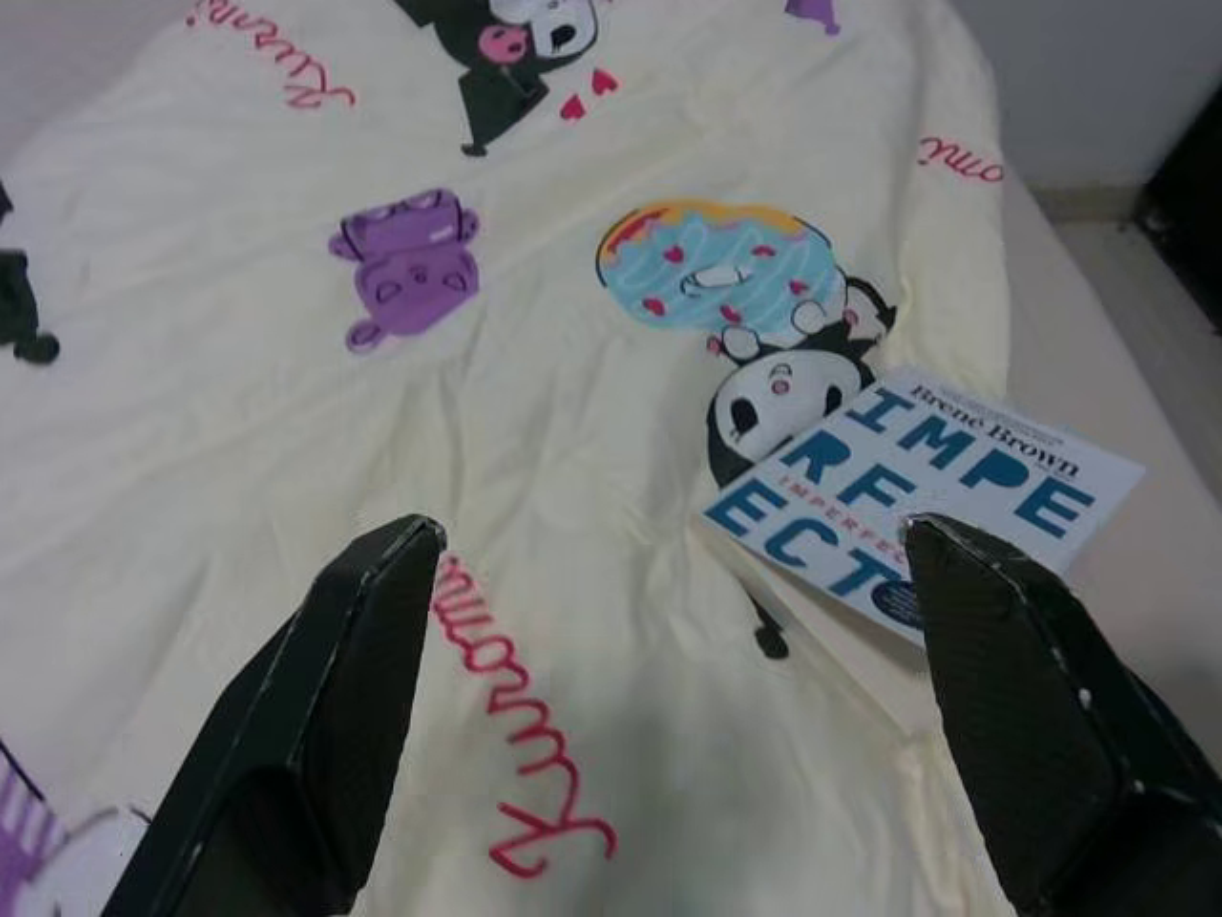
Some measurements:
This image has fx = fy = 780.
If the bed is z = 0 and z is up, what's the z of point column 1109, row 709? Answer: Approx. 25.9 cm
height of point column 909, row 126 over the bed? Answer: Approx. 2.8 cm
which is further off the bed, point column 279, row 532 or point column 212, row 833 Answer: Point column 212, row 833
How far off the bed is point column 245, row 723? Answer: Approx. 24.9 cm
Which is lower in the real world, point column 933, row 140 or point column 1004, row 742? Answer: Point column 933, row 140
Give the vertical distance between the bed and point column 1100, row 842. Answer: Approx. 25.4 cm
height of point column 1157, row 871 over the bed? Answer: Approx. 25.7 cm
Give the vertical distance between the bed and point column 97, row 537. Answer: Approx. 0.0 cm
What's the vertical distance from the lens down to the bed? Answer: Approx. 32.4 cm
